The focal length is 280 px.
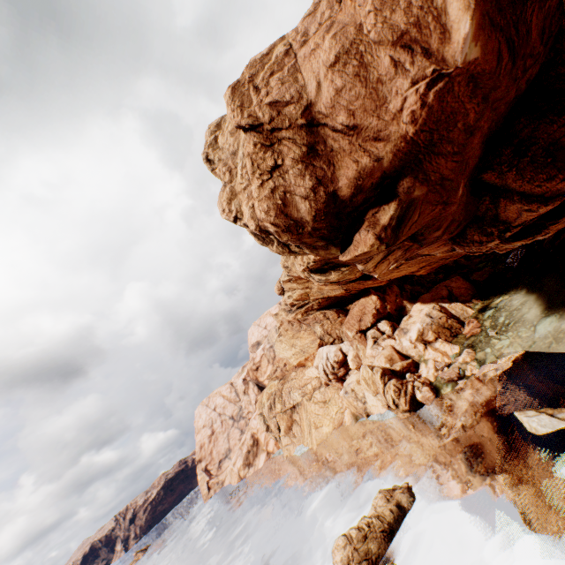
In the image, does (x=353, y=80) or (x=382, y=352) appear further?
(x=382, y=352)

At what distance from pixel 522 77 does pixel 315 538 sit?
43.1 meters

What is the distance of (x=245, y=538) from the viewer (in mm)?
43969

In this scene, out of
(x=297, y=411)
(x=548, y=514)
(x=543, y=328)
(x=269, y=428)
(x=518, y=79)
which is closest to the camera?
(x=518, y=79)

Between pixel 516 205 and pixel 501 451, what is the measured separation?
19158 millimetres

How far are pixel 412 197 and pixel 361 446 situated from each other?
38935 millimetres

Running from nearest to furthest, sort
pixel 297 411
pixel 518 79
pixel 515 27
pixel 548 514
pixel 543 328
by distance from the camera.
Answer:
pixel 515 27
pixel 518 79
pixel 548 514
pixel 543 328
pixel 297 411

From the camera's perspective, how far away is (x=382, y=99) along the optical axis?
566 inches

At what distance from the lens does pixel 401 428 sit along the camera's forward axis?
124ft

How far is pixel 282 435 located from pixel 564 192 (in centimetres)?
6796

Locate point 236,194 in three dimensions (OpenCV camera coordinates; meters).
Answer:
(-3.80, -7.20, 23.14)

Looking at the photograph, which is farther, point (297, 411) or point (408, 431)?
point (297, 411)

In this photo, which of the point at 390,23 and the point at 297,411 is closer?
the point at 390,23

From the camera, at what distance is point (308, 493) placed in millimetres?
41312

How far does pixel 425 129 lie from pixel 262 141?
9579 mm

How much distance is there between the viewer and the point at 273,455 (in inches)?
3046

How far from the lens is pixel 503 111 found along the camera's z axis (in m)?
17.7

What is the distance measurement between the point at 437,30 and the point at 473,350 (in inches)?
1507

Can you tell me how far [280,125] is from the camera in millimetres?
17344

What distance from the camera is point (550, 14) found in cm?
1459

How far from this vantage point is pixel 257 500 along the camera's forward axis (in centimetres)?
5578

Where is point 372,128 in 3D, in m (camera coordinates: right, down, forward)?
(4.81, -8.26, 15.16)

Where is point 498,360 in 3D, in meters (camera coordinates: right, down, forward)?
(26.34, 9.53, 34.47)
